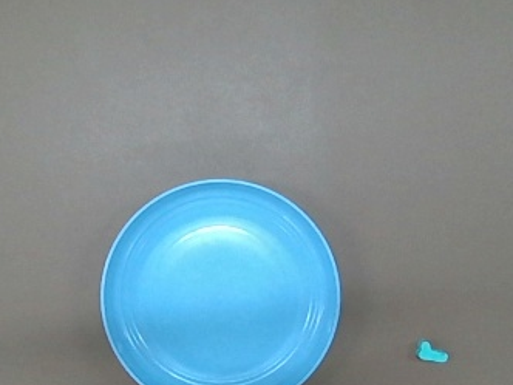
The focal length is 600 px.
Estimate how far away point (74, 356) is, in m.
0.528
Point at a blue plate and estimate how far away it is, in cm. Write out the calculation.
Pixel: (220, 279)
Edge pixels: (101, 297), (339, 297)
Size in pixels = 339 - 101 = 238 px
Physical size ≈ 19.7 cm
Distance = focal length · physical size / size in pixels = 600 · 19.7 / 238 = 49.7 cm
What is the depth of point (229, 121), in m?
0.502
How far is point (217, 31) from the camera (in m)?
0.494
